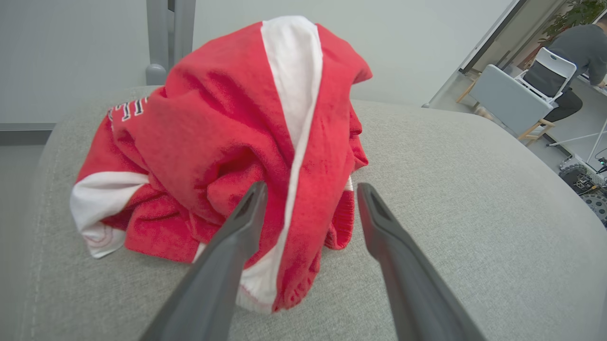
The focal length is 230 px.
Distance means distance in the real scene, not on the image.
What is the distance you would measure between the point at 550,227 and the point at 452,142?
0.684 feet

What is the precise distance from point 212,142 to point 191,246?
0.216 ft

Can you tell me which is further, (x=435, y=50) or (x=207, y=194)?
(x=435, y=50)

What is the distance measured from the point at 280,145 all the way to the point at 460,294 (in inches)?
8.23

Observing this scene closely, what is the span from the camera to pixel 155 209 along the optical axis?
132 millimetres

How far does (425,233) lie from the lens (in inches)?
9.44

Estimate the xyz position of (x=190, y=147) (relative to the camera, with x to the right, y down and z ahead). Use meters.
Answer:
(-0.058, -0.021, 0.117)

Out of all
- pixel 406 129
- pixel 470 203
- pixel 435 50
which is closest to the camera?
pixel 470 203

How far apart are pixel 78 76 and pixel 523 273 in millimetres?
787

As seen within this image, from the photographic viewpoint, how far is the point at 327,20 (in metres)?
0.546

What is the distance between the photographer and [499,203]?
341mm

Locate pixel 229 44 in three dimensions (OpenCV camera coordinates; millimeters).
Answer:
(-43, -83, 130)

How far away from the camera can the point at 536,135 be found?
1717 mm

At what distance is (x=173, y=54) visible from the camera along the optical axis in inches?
18.79

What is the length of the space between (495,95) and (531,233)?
2.033 m

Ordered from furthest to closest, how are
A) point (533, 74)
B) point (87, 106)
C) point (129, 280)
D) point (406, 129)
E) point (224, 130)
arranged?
point (533, 74) → point (406, 129) → point (87, 106) → point (129, 280) → point (224, 130)

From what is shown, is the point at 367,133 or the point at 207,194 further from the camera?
the point at 367,133

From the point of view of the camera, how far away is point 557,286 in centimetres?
26.7

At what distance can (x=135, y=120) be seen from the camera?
0.428 ft

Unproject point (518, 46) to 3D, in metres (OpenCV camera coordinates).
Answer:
(2.910, -1.934, 2.978)

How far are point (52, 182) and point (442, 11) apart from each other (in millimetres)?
917

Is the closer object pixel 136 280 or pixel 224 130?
pixel 224 130

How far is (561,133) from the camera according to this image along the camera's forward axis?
87.58 inches
